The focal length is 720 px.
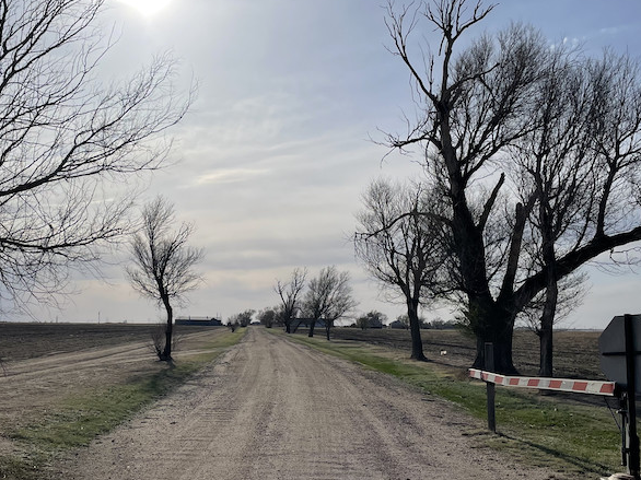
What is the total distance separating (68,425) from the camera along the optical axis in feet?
42.2

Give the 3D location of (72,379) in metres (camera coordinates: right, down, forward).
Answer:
(-8.33, 4.73, 23.39)

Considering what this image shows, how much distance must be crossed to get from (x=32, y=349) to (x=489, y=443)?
143ft

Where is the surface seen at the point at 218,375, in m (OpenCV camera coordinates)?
(-4.06, 5.36, 28.04)

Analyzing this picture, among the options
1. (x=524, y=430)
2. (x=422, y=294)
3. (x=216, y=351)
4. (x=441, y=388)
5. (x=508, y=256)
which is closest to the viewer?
(x=524, y=430)

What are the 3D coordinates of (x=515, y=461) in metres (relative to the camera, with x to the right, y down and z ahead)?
(2.80, 3.23, 10.81)

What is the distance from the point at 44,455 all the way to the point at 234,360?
93.6 ft

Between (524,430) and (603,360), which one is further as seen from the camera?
(524,430)

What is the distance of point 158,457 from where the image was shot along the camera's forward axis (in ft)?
34.7

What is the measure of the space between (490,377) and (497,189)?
13.6 m

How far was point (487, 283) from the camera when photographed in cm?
2608

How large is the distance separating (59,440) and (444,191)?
17406 mm

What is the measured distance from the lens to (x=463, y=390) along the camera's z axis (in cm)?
2194

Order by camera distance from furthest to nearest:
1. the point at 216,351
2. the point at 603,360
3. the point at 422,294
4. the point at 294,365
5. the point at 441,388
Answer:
the point at 216,351 > the point at 422,294 > the point at 294,365 > the point at 441,388 > the point at 603,360

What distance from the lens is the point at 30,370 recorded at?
97.8ft

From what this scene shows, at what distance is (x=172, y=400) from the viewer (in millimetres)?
18830

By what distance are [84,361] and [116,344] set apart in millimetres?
24637

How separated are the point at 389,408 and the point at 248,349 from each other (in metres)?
34.7

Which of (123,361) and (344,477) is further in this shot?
(123,361)

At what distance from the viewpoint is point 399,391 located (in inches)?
856

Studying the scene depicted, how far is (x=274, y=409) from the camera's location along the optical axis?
54.5 ft

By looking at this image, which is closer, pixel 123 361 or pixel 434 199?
pixel 434 199

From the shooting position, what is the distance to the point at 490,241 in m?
36.5
